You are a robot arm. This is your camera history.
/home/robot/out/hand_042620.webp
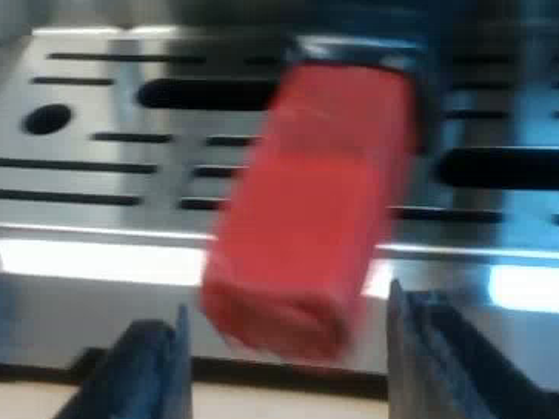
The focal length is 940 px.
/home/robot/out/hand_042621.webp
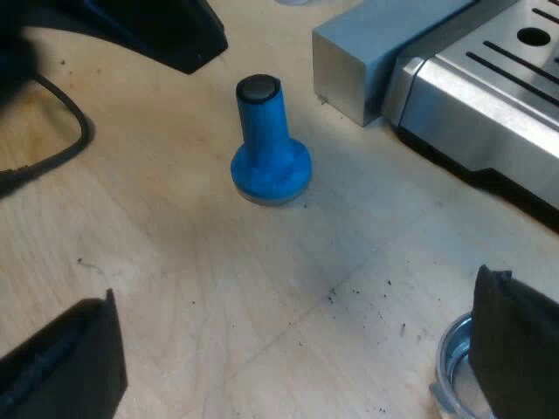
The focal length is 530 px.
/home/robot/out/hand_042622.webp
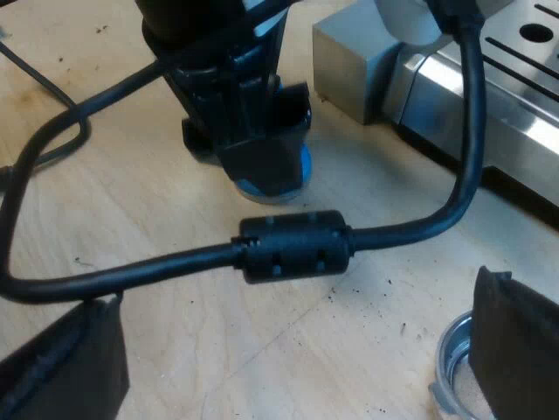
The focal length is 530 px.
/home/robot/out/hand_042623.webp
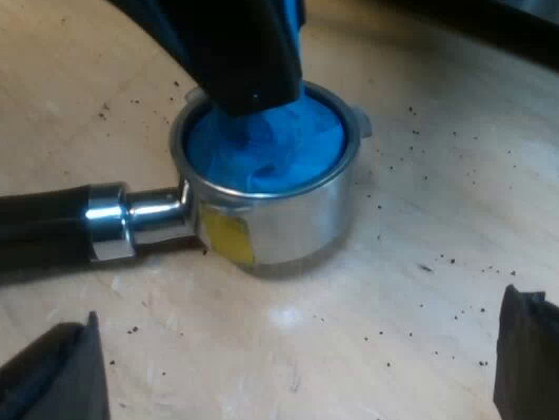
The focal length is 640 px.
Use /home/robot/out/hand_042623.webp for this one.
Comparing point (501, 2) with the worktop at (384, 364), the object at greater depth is point (501, 2).
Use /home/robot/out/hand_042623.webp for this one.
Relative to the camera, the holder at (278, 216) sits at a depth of 18.4 centimeters.
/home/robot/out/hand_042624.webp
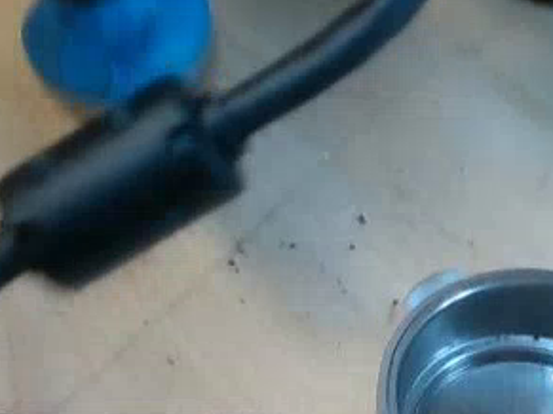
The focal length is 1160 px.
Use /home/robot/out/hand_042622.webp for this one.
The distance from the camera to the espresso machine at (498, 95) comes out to 28.8 centimeters.
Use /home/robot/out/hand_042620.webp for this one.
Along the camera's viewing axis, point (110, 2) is 37.4 centimeters out.
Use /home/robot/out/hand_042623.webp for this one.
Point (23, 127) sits 26.7 centimeters from the camera.
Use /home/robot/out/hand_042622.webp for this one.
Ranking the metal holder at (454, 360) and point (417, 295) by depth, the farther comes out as point (417, 295).
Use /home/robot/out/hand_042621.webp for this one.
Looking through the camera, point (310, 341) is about 26.9 centimeters away.
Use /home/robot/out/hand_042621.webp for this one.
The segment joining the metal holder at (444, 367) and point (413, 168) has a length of 14.8 centimeters.
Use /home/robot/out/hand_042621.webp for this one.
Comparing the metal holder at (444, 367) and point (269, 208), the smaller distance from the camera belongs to the metal holder at (444, 367).
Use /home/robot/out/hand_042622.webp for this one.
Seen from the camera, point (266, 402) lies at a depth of 24.9 centimeters.
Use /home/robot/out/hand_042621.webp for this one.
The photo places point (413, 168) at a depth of 34.1 centimeters.
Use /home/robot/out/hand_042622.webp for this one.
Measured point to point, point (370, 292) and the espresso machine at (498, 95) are 12.5 centimeters apart.
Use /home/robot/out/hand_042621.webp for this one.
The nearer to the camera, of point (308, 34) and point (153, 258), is point (153, 258).
